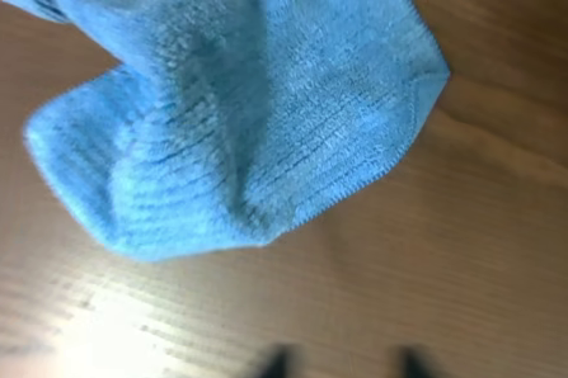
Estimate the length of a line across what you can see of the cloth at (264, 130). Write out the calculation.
Physical size: about 21.2 cm
Edge pixels: (26, 130), (418, 130)
Size in the image = 418 - 26 = 392 px
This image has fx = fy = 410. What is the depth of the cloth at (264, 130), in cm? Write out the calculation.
Distance from the camera = focal length * physical size / size in the image = 410 * 21.2 / 392 = 22.2 cm
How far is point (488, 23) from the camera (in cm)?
24.5
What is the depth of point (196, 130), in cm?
21.1
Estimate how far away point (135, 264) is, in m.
0.235
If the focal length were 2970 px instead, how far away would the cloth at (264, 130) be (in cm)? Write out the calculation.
Distance from the camera = focal length * physical size / size in the image = 2970 * 21.2 / 392 = 160.6 cm
